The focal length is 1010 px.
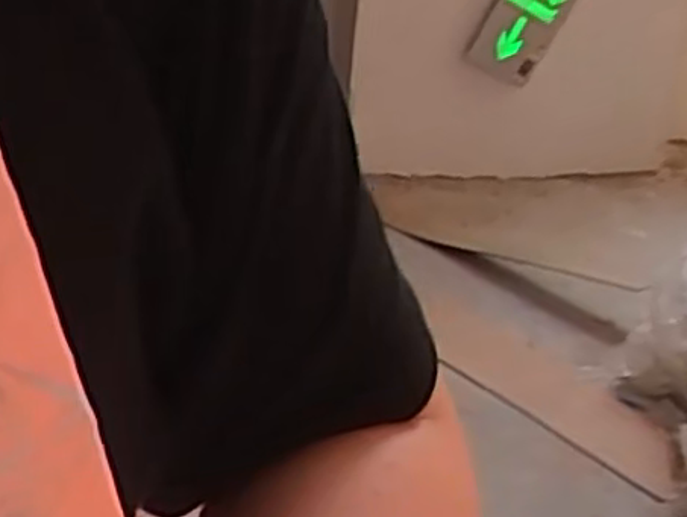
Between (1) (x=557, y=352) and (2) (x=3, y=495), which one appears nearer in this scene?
(2) (x=3, y=495)

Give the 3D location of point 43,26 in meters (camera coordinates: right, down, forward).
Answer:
(-0.059, -0.045, 0.194)

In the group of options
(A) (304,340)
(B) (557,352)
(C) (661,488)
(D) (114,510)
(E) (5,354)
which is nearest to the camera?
(E) (5,354)

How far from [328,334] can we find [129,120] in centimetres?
9.7

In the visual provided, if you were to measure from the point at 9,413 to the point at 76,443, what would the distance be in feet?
0.058

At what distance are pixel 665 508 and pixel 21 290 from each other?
3.527 feet

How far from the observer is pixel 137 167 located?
0.213 m

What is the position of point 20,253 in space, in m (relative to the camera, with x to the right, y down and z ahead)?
(-0.061, -0.001, 0.187)

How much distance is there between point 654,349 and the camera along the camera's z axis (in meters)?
1.341

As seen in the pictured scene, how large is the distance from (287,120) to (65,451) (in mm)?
102

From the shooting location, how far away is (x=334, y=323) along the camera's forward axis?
0.932 ft

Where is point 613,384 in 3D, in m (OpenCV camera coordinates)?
(0.355, 0.165, 1.354)

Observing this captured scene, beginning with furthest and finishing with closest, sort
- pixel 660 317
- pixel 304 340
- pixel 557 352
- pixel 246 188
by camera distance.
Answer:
pixel 557 352 → pixel 660 317 → pixel 304 340 → pixel 246 188

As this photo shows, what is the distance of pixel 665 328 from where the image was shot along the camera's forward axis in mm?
1350

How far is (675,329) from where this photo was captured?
131.0cm

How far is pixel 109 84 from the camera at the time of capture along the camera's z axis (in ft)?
0.681

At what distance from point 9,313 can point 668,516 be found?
1067mm

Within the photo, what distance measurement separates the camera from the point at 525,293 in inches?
65.94

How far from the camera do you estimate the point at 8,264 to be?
0.612 feet

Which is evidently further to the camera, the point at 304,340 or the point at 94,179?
the point at 304,340

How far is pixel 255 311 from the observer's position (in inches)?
10.28

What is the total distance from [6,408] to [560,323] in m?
1.408

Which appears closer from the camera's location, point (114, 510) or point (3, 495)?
point (3, 495)
